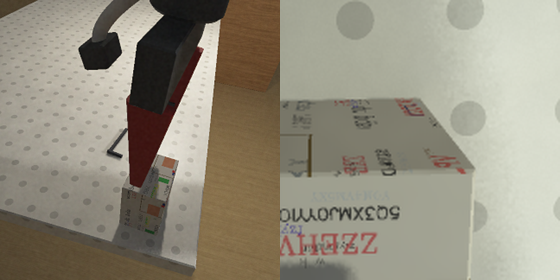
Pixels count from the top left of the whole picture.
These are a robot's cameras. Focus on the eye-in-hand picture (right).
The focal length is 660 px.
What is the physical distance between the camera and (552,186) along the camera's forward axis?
0.783ft

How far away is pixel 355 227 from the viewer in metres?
0.144

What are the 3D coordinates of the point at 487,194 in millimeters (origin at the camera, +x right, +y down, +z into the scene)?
(23, 19, 236)

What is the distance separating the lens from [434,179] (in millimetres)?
144

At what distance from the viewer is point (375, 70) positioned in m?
0.219

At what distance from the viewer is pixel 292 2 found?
0.209m

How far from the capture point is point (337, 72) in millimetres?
217

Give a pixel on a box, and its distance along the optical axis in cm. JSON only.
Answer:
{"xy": [303, 250], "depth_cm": 14.4}

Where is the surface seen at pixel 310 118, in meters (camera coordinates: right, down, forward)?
(-0.032, -0.006, 0.191)

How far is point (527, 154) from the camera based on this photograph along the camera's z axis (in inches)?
9.23

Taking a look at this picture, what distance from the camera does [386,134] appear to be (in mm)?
173
